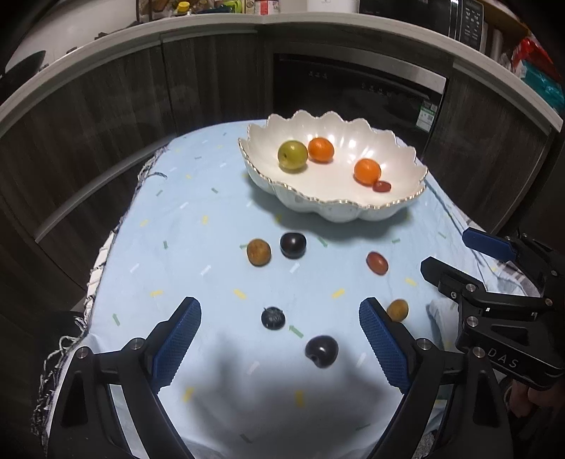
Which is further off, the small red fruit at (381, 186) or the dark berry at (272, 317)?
The small red fruit, I'd say.

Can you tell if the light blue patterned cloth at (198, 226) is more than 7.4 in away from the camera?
yes

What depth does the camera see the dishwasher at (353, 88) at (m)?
Roughly 0.502 m.

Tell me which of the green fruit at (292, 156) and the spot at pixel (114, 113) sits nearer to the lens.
The green fruit at (292, 156) sits closer.

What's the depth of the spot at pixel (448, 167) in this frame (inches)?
Somewhere near 17.3 in.

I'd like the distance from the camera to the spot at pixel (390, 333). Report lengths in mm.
Somewhere near 75 mm.

